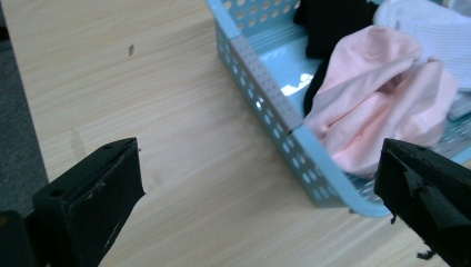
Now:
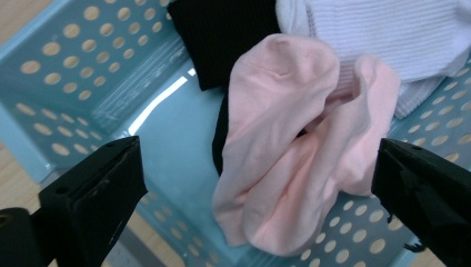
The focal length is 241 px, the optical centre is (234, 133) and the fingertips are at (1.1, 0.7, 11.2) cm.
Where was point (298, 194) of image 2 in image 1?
[372, 135]
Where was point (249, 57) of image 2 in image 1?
[353, 36]
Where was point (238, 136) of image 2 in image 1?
[328, 89]
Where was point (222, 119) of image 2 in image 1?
[318, 77]
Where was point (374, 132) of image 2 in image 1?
[437, 109]
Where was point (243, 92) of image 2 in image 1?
[341, 60]
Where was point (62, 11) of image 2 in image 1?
out of view
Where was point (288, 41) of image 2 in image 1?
[386, 29]
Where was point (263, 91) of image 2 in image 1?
[354, 64]
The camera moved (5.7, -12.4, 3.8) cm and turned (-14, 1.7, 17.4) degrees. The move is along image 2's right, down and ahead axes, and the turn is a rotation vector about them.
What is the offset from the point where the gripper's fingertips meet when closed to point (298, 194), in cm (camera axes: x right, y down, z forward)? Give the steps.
In image 1: (372, 135)
Lens distortion: small
With the camera's turn undone = (372, 135) rotated by (14, -1.7, -17.4) degrees = (354, 34)
Disparity in y = 34 − 194 = -160 px
Pixels from centre = 34 − 133 = -99 px
Depth = (focal length × move down − pixels from centre × move ahead) ÷ disparity = (241 × (-12.4) − (-99) × 3.8) ÷ (-160) = (-2988.4 − (-376.2)) ÷ (-160) = -2612.2 ÷ (-160) = 16.3 cm
Right of the camera = (x − centre x) × depth ÷ focal length = (298 − 234) × 16.3 ÷ 241 = 4.3 cm
Down from the camera = (y − centre y) × depth ÷ focal length = (194 − 133) × 16.3 ÷ 241 = 4.1 cm
Offset = (right, down, depth) − fingertips = (4.3, 4.1, 16.3) − (1.1, 0.7, 11.2) = (3.2, 3.4, 5.1) cm
Is that point where the fingertips would close? no
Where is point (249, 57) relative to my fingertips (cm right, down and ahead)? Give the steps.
In image 1: (353, 36)
Lens distortion: small
With the camera's turn undone = (353, 36) rotated by (14, -1.7, -17.4) degrees = (314, -76)
Disparity in y = -76 − 57 = -133 px
Pixels from centre = -76 − 133 = -209 px
Depth = (focal length × move down − pixels from centre × move ahead) ÷ disparity = (241 × (-12.4) − (-209) × 3.8) ÷ (-133) = (-2988.4 − (-794.2)) ÷ (-133) = -2194.2 ÷ (-133) = 16.5 cm
Right of the camera = (x − centre x) × depth ÷ focal length = (249 − 234) × 16.5 ÷ 241 = 1.0 cm
Down from the camera = (y − centre y) × depth ÷ focal length = (57 − 133) × 16.5 ÷ 241 = -5.2 cm
Offset = (right, down, depth) − fingertips = (1.0, -5.2, 16.5) − (1.1, 0.7, 11.2) = (-0.1, -5.9, 5.3) cm
Is that point where the fingertips would close? no
